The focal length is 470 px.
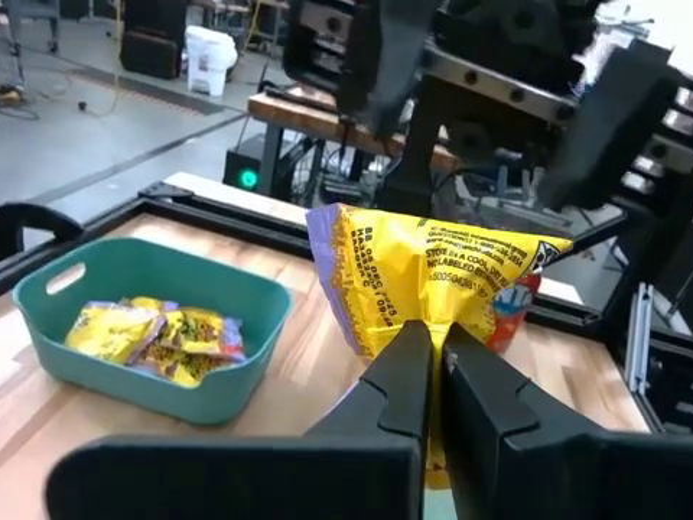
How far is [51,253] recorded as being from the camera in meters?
0.566

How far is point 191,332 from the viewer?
0.459 metres

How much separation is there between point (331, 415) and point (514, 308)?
1.786 feet

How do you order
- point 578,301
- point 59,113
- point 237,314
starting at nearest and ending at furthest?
point 237,314 → point 578,301 → point 59,113

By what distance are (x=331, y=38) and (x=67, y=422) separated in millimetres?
362

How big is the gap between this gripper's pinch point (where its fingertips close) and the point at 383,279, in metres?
0.020

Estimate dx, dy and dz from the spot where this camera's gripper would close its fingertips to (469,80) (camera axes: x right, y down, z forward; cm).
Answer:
(3.1, -9.5, 8.3)

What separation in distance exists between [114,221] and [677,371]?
2.807 feet

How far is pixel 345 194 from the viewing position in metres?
2.791

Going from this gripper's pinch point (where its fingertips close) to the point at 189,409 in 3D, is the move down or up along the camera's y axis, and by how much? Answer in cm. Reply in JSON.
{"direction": "down", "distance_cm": 10.0}

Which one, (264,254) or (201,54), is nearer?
(264,254)

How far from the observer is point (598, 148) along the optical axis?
0.516 ft

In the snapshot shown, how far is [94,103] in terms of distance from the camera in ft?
13.686

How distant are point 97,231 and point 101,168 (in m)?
2.781

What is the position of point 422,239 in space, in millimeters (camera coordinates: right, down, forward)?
(18, -5, 110)

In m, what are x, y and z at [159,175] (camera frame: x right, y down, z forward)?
(-1.207, -0.550, 3.172)

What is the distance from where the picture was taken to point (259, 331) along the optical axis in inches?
19.48

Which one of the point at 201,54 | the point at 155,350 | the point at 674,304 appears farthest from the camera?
the point at 201,54

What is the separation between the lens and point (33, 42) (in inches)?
200.32

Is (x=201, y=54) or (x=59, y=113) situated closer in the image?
(x=59, y=113)

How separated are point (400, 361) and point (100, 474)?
0.052 m

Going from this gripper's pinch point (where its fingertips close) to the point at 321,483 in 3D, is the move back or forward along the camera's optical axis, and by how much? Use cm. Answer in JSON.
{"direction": "back", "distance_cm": 7.3}

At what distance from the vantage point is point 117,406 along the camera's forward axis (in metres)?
0.412

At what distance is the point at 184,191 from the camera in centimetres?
77.5

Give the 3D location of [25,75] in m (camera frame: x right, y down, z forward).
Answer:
(-2.793, -1.611, 4.356)

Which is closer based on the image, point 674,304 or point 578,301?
point 578,301

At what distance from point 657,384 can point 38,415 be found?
2.577 feet
